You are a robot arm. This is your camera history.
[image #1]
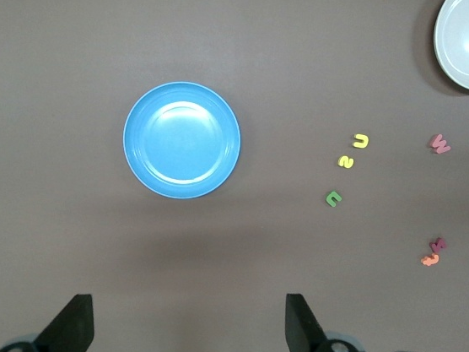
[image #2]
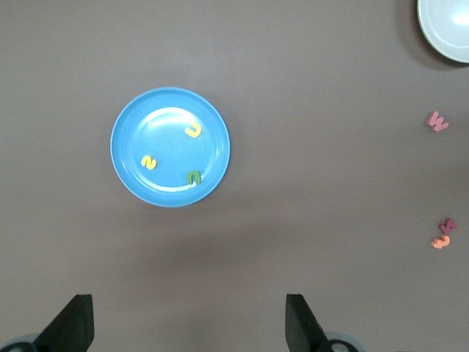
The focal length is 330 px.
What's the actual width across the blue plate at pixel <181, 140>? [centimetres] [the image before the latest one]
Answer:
19.8 cm
